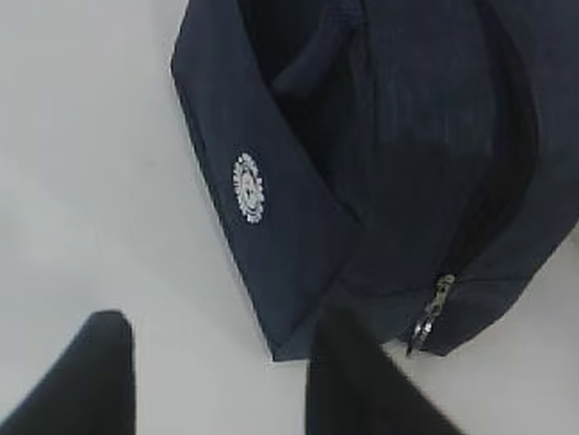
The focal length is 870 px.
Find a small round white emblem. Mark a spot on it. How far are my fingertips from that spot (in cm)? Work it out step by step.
Where the fingertips would meet: pixel (224, 383), depth ≈ 12.0 cm
Small round white emblem: pixel (246, 175), depth ≈ 39.5 cm
Ahead = object depth - fingertip depth = 39.5 - 12.0 = 27.5 cm
Right of the fingertips ≈ 1.5 cm
Down from the fingertips ≈ -1.9 cm
Straight-line distance = sqrt(ahead^2 + right^2 + down^2) = sqrt(27.5^2 + 1.5^2 + (-1.9)^2) = 27.6 cm
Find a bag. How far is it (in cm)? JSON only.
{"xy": [401, 81], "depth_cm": 29.2}
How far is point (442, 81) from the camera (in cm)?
29.6
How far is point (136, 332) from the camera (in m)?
0.397
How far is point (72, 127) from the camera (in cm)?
46.7
